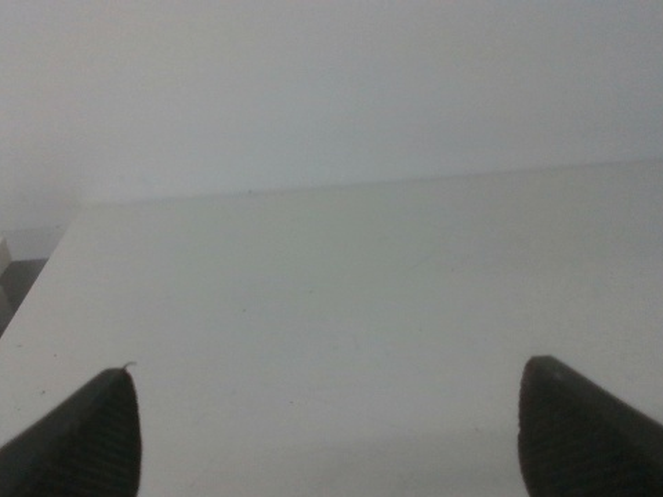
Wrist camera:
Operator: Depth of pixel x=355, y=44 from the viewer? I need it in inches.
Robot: 22.8 inches
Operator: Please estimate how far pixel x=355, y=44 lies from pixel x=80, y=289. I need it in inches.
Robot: 12.8 inches
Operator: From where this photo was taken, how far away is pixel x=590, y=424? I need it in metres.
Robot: 0.093 metres
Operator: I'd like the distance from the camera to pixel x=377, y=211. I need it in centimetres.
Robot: 58.6 centimetres
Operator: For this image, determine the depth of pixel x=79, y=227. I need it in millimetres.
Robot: 597 millimetres
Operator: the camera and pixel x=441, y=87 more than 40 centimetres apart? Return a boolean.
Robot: true
